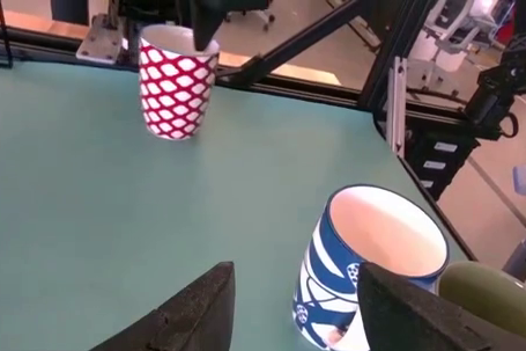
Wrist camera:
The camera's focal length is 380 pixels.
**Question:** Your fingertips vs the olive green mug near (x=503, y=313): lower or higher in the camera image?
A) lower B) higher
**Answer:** B

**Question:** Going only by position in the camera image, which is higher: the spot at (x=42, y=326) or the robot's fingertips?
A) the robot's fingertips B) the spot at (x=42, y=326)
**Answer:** A

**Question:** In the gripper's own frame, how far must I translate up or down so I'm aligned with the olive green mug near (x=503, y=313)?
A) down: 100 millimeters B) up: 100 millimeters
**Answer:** A

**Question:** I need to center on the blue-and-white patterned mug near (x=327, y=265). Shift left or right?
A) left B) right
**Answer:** B

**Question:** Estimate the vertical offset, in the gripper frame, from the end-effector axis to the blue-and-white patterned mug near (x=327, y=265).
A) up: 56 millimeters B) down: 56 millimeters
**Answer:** B

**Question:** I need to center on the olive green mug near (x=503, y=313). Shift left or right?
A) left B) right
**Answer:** B

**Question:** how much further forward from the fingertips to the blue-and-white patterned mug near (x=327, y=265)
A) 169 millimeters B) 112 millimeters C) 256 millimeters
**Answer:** B

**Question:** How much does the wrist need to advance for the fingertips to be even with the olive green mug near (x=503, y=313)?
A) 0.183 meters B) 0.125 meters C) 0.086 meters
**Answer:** B

